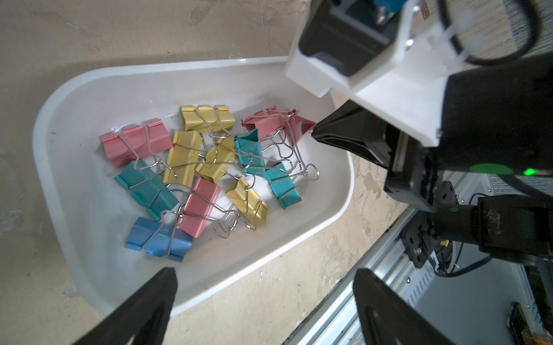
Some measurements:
For the storage box seen at (38, 143) to end up horizontally centred in the image, which way sideways does it need to move?

right

Would a 7 cm advance along the gripper axis move the fingertips beyond the level of the binder clips seen at (191, 167)? (Y/N)

N

Should the robot shift its gripper right or left to make more space between the gripper and the binder clips seen at (191, 167)?

right

Moving the binder clips seen at (191, 167) so it sits at the storage box seen at (38, 143): farther from the camera, or closer to the camera?

closer

